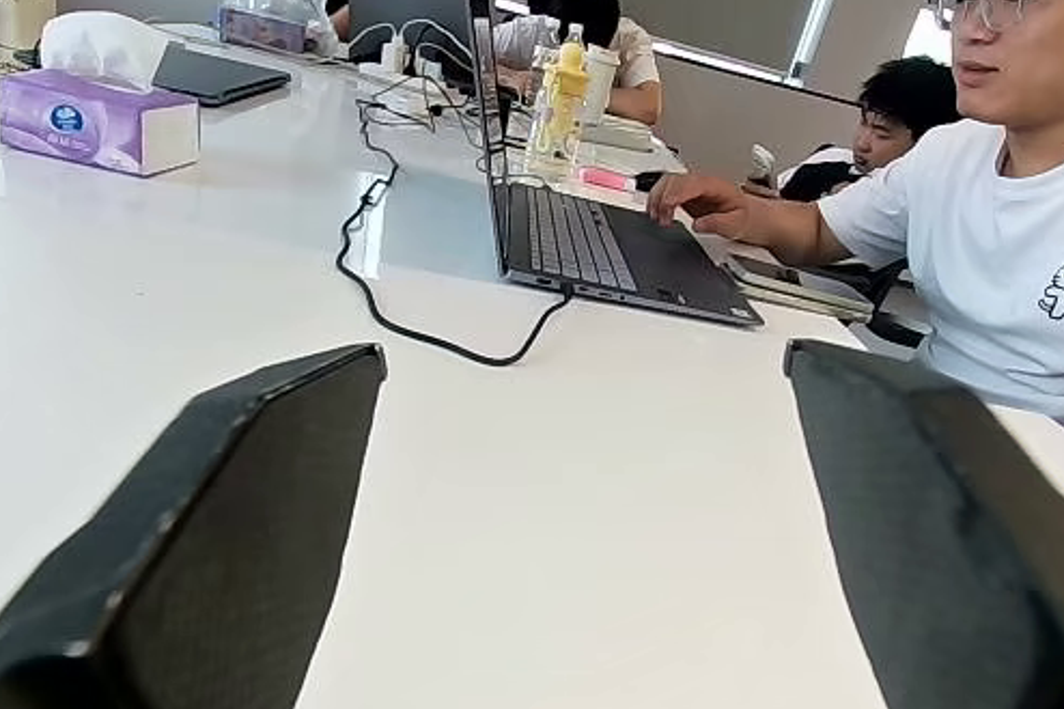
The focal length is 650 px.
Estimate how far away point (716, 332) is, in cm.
59.7
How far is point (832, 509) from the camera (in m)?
0.088
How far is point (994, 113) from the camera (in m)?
0.700
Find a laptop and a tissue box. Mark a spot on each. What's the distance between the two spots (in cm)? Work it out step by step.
Laptop: pixel (608, 253), depth: about 70.6 cm
Tissue box: pixel (67, 117), depth: about 56.0 cm
Difference across the image: about 47.8 cm
Depth difference = 70.6 - 56.0 = 14.6 cm
Distance = sqrt(difference across the image^2 + depth difference^2) = sqrt(47.8^2 + 14.6^2) = 50.0 cm
